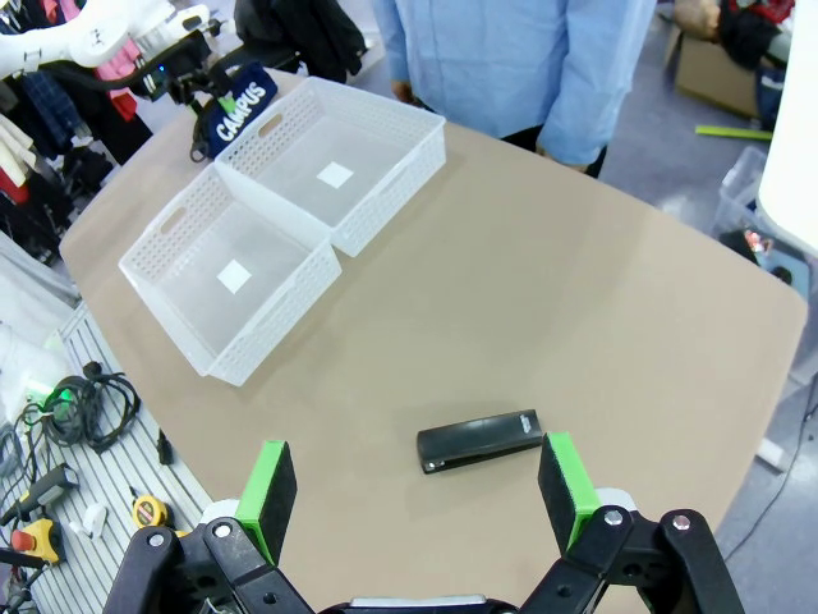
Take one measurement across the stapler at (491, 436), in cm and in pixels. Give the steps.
Real size: about 11.3 cm
Opposite edges: (418, 454), (539, 425)
Size in pixels = sqrt((539 - 418)^2 + (454 - 425)^2) = 124 px
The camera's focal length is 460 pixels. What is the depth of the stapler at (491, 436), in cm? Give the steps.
Depth = focal length * real size / size in pixels = 460 * 11.3 / 124 = 41.9 cm
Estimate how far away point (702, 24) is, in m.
1.37
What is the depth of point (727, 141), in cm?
162.4
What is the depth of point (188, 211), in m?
0.64
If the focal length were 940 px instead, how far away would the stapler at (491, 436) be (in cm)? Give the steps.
Depth = focal length * real size / size in pixels = 940 * 11.3 / 124 = 85.7 cm
